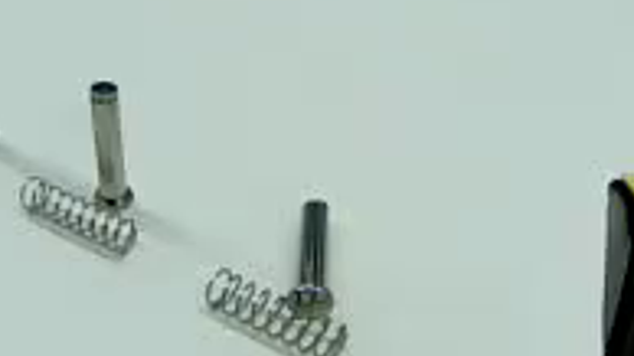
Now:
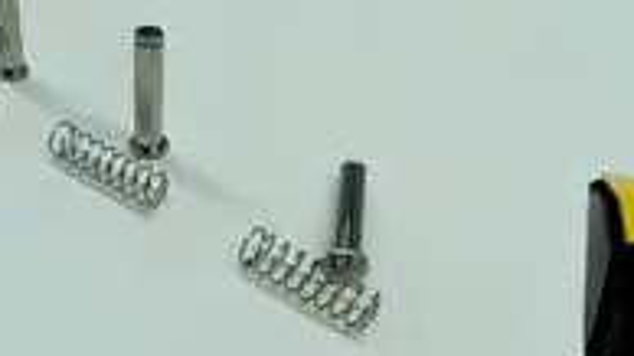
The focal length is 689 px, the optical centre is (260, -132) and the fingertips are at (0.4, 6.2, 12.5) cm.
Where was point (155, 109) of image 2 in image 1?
[116, 162]
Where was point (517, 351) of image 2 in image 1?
out of view
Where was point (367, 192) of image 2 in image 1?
[330, 229]
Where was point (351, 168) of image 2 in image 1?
[313, 206]
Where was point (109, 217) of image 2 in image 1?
[81, 265]
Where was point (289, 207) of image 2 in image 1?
[253, 248]
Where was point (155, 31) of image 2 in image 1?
[109, 86]
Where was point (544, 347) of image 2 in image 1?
out of view
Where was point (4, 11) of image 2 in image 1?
out of view
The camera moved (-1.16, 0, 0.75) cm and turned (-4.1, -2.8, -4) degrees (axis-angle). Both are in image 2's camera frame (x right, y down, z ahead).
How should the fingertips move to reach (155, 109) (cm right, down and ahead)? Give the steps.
Match in image 1: (116, 162)
Lens distortion: too large to triangulate
Estimated depth ≈ 26.2 cm
Right of the camera ≈ -4.2 cm
Down from the camera ≈ 9.7 cm
Offset = (right, down, depth) − fingertips = (-4.2, 9.7, 26.2) − (0.4, 6.2, 12.5) = (-4.6, 3.5, 13.7) cm
Between the fingers? no
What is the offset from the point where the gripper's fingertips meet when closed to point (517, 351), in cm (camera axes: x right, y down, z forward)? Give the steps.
Match in image 1: out of view, so can't triangulate
Estimated depth ≈ 17.4 cm
Right of the camera ≈ 8.5 cm
Down from the camera ≈ 15.9 cm
Offset = (right, down, depth) − fingertips = (8.5, 15.9, 17.4) − (0.4, 6.2, 12.5) = (8.1, 9.7, 4.9) cm
Between the fingers? no
